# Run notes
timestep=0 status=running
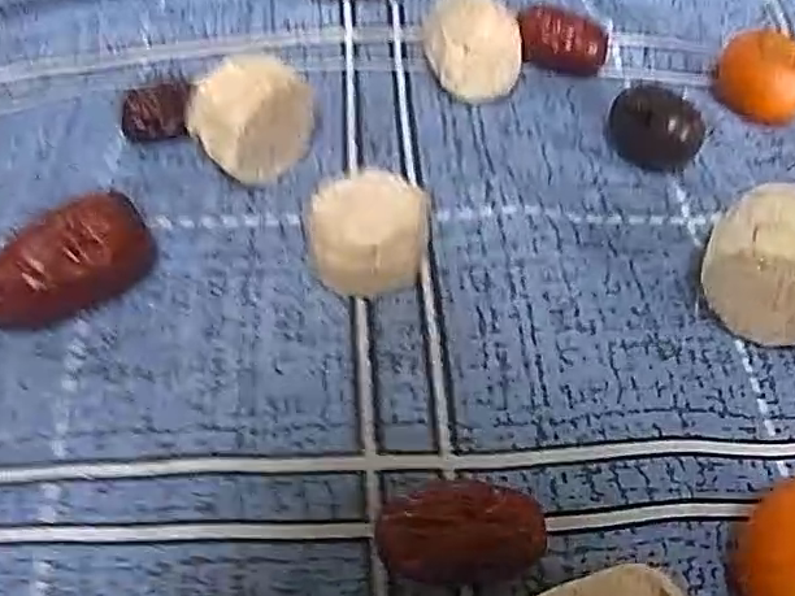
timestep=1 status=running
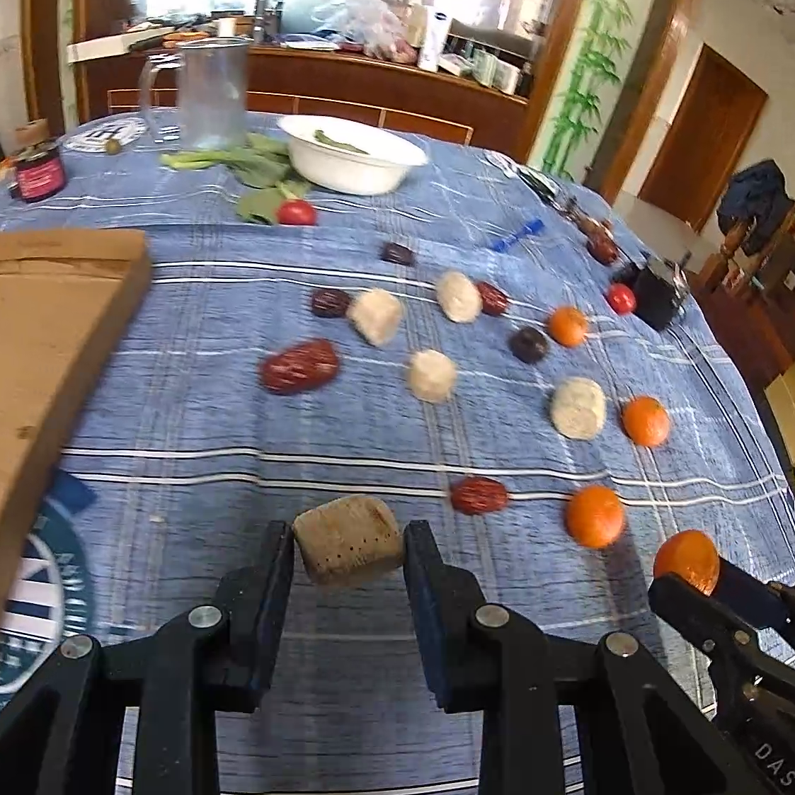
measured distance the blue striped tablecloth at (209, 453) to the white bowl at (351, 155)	0.29 m.
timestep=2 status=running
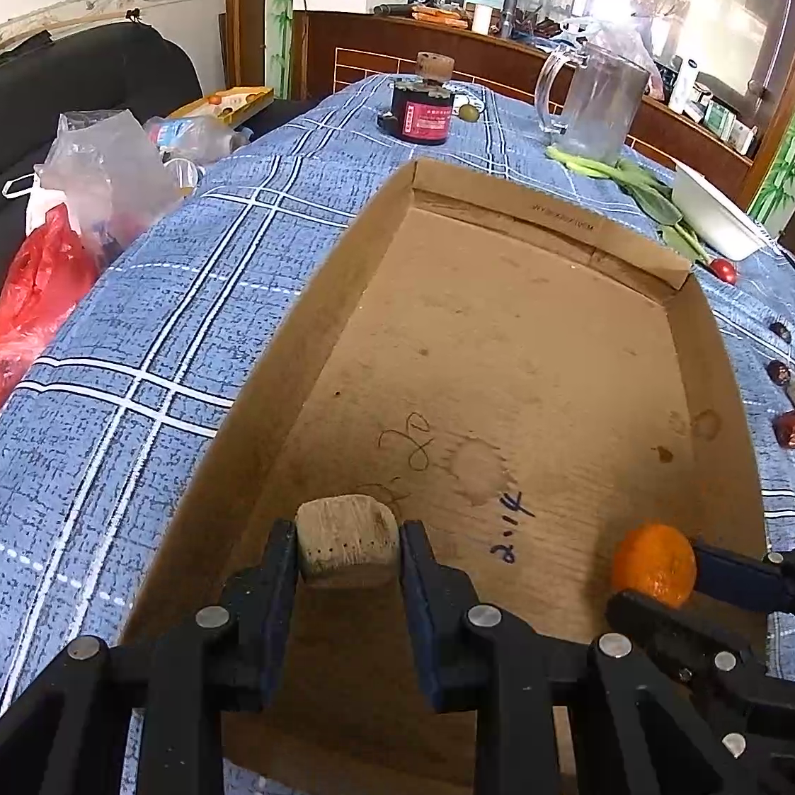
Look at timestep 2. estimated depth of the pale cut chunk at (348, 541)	0.11 m.
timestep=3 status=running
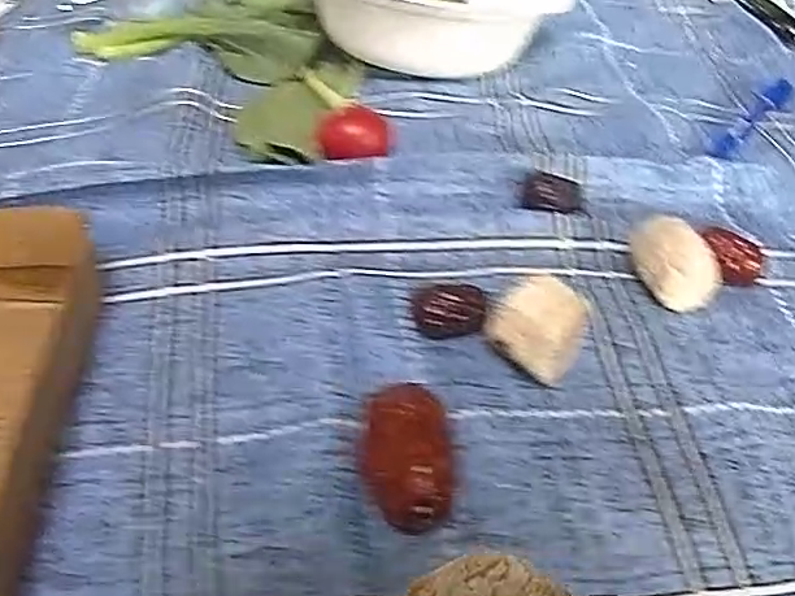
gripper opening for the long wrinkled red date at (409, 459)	0.03 m.
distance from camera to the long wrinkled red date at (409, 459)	0.22 m.
